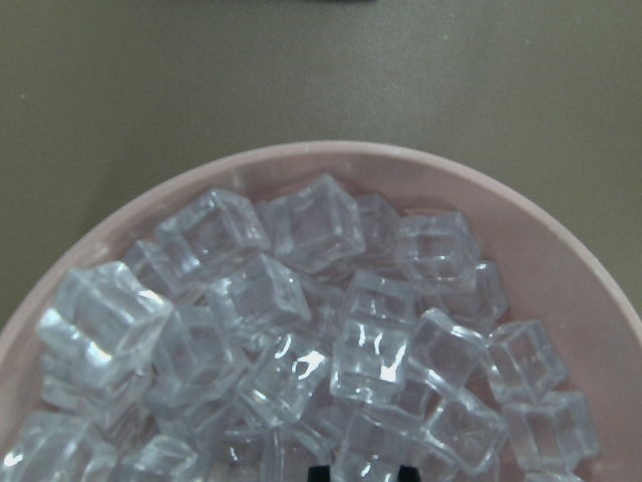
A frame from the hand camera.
Who's closer to the camera, the point at (439, 73) or the point at (252, 358)?
the point at (252, 358)
How much distance separates the camera from the point at (528, 250)? Give it in cm.
17.4cm
What's the camera depth reading for the point at (191, 428)? Give it in cm.
15.6cm
what depth is the point at (595, 315) at
Give it in cm.
16.3cm
Quick one: how much further out is the point at (184, 117) than the point at (146, 382)? Give it in cm.
7.5cm
Tell me how far it is between the point at (439, 73) and the point at (184, 117). Give it in cm.
13.3cm
